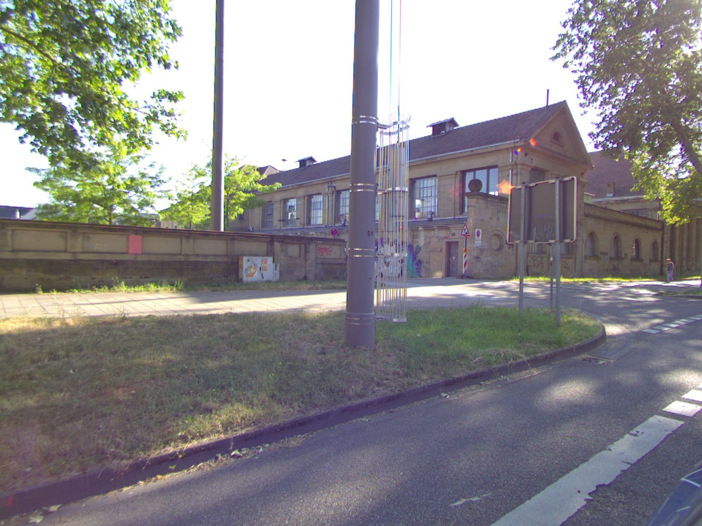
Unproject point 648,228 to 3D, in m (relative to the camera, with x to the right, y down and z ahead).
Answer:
(27.75, -3.09, 41.93)

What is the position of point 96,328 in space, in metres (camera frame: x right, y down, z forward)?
(-3.86, 0.96, 6.60)

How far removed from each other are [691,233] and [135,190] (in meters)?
56.7

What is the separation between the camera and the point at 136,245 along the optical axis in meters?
12.6

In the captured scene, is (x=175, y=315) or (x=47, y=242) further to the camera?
(x=47, y=242)

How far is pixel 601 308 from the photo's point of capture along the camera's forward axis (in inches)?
480

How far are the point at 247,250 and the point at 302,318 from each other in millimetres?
7279

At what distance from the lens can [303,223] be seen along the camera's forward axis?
43.4 meters

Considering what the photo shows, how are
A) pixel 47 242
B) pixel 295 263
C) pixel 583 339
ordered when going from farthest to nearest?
1. pixel 295 263
2. pixel 47 242
3. pixel 583 339

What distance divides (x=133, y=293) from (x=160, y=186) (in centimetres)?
1043

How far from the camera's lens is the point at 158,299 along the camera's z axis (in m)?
9.94

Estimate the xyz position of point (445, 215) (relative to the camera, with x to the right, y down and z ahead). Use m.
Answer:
(6.47, -3.14, 30.54)

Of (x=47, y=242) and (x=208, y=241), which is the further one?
(x=208, y=241)

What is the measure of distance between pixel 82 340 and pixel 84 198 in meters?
13.9

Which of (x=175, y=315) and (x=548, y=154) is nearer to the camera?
(x=175, y=315)

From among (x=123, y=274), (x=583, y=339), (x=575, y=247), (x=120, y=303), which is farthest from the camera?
(x=575, y=247)

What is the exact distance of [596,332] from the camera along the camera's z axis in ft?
27.3

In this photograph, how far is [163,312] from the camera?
838 cm

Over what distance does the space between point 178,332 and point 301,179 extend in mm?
38515

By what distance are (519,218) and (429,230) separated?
54.5 ft

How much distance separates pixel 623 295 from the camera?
16377 mm

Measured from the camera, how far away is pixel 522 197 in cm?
963

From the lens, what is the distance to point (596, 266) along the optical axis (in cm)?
3423
